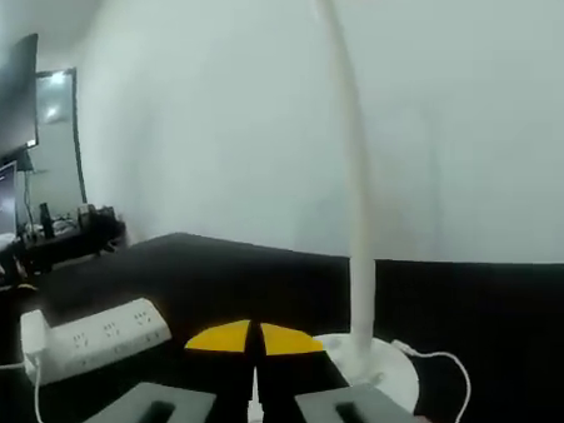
| pixel 68,240 ↔ pixel 309,188 distance (mm) | 1369 |
| 3D distance between pixel 244,76 and pixel 458,69 (mm) | 462 |
| more remote of pixel 309,188 and pixel 458,69 | pixel 309,188 |
| real distance pixel 220,130 to pixel 337,272 (mm) | 459 |
| closest between pixel 143,268 and pixel 337,272 | pixel 337,272 |
| camera range to pixel 68,240 (mm) | 1109 |
| closest between pixel 220,130 and pixel 244,76 | pixel 244,76 |
